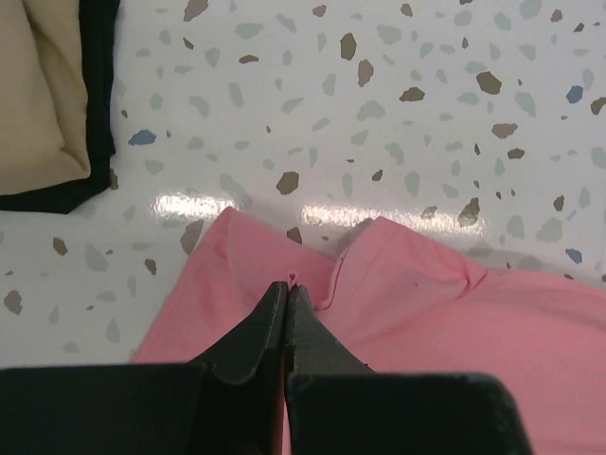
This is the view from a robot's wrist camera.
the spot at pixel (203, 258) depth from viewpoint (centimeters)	26.5
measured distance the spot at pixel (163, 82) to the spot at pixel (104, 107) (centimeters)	4.4
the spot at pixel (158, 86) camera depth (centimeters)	26.7
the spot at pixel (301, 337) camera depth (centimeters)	8.9
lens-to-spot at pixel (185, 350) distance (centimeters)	26.5
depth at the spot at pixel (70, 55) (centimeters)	23.2
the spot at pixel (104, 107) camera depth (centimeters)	25.6
